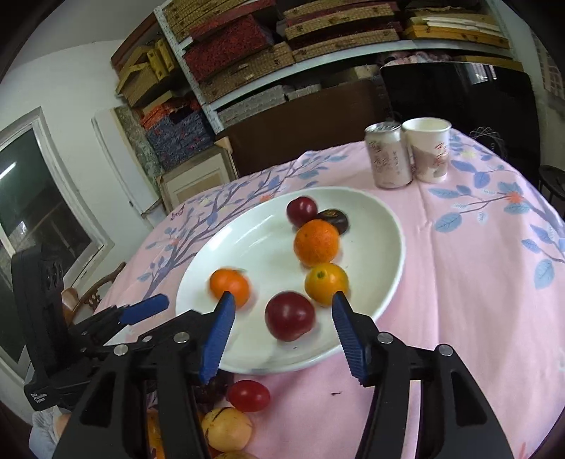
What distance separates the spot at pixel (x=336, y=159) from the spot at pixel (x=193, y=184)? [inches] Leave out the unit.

42.7

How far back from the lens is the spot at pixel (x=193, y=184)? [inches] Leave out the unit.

49.5

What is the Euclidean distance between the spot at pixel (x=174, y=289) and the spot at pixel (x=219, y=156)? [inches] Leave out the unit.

39.6

